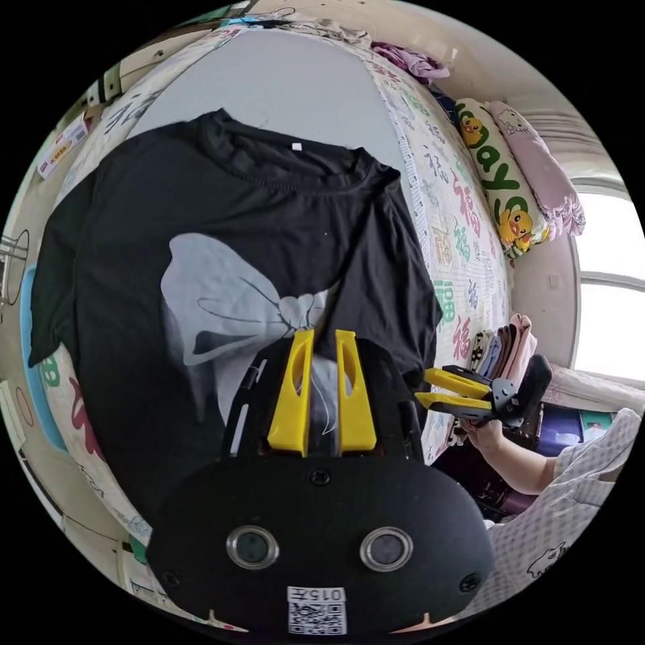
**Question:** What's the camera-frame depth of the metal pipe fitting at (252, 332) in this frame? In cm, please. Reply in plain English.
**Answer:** This photo doesn't show any metal pipe fitting.

